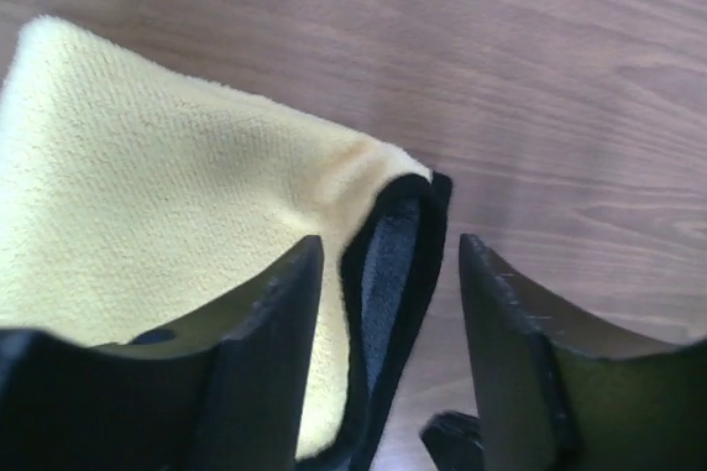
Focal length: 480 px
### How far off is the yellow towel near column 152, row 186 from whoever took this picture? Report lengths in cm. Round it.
15 cm

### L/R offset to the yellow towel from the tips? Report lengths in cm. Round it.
left: 7 cm

